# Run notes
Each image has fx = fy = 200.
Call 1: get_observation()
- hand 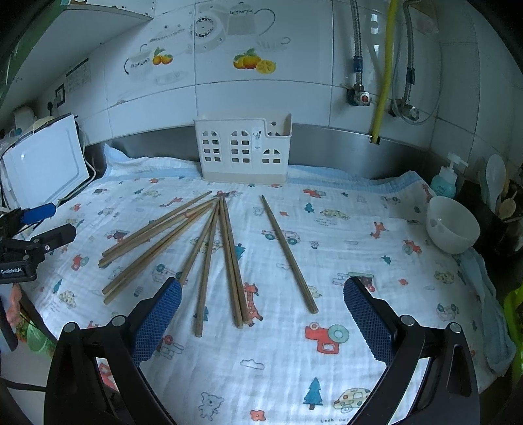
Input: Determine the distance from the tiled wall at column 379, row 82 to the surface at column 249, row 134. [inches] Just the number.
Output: 13.8
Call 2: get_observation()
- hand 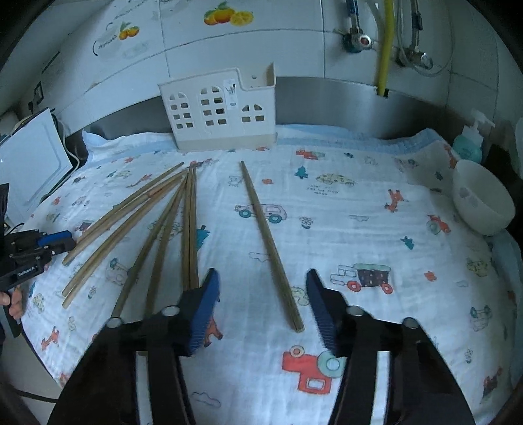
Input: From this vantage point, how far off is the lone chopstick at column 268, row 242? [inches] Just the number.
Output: 7.1
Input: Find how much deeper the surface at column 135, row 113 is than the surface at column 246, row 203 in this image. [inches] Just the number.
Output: 5.8
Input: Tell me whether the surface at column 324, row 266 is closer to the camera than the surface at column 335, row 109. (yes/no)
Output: yes
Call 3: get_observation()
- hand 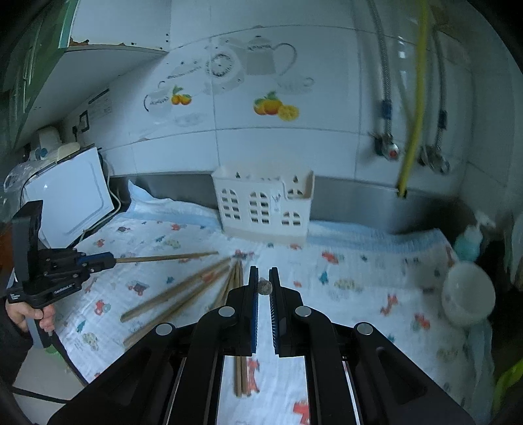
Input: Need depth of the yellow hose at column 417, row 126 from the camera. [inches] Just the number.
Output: 11.3
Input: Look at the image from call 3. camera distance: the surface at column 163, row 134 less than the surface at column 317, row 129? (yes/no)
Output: no
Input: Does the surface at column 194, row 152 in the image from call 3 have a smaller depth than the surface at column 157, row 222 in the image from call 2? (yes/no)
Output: no
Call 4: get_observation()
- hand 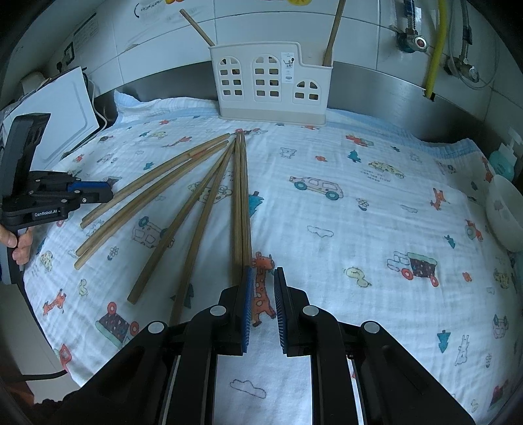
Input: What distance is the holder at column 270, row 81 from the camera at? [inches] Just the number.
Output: 9.9
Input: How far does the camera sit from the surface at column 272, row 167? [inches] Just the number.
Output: 8.5
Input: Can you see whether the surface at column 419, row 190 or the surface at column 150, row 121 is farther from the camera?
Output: surface at column 150, row 121
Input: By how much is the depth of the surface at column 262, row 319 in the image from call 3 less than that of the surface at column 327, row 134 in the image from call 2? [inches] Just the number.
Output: 3.3
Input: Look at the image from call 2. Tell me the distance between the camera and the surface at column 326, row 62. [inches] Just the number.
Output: 11.3
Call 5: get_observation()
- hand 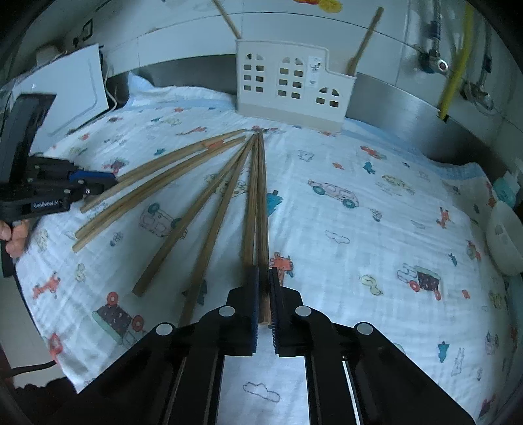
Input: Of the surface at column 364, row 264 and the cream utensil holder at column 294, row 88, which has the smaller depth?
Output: surface at column 364, row 264
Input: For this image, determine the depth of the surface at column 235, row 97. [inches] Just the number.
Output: 14.2
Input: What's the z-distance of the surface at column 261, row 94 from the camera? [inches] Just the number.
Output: 11.1
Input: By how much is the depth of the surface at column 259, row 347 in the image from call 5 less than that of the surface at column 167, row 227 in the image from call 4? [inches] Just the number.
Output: 2.6
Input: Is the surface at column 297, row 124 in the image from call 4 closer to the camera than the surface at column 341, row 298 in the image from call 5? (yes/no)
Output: no
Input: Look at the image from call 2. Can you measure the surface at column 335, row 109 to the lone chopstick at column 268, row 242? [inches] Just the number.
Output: 12.6
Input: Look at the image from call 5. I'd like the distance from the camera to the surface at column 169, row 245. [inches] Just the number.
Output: 5.5
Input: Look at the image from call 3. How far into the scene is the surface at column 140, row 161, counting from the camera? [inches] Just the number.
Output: 21.5
